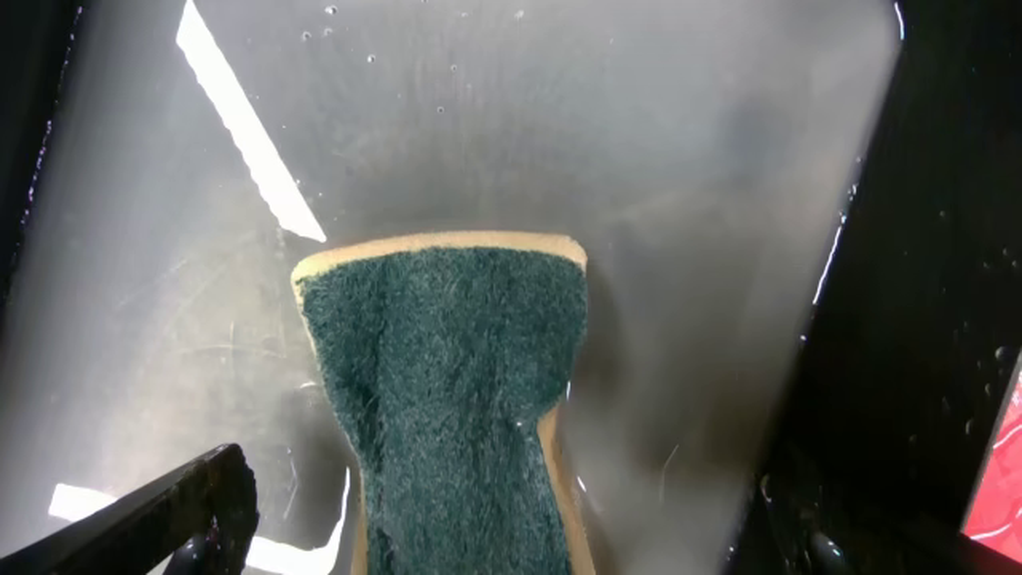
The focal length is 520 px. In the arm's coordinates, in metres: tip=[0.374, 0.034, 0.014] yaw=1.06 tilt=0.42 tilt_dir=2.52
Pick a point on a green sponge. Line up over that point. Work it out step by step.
Green sponge: at (447, 398)
Spot straight below the gripper: (506, 472)
Gap right in the picture: about -0.011 m
Gap up in the picture: about 0.015 m
Picture right, in the arm's axes = (cos(yaw), sin(yaw)) = (cos(1.06), sin(1.06)) = (0.489, 0.872)
Picture up, in the arm's axes = (-sin(yaw), cos(yaw)) = (-0.872, 0.489)
Move = gap right * picture right + gap up * picture up = -0.011 * (0.489, 0.872) + 0.015 * (-0.872, 0.489) = (-0.018, -0.002) m
New position = tip + move = (0.374, 0.034) + (-0.018, -0.002) = (0.356, 0.032) m
Distance to move = sqrt((-0.018)^2 + (-0.002)^2) = 0.018 m
Lined up already (within 0.02 m)? 0.018 < 0.02, so yes
